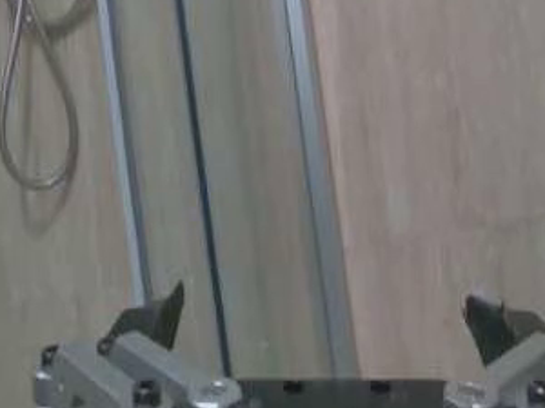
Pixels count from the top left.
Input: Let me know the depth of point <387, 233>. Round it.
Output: roughly 34 in
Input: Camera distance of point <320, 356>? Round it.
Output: roughly 33 in
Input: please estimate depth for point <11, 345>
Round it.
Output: roughly 42 in
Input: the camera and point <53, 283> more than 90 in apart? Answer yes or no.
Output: no
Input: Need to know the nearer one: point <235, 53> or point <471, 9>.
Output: point <235, 53>
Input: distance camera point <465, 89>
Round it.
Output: roughly 32 in
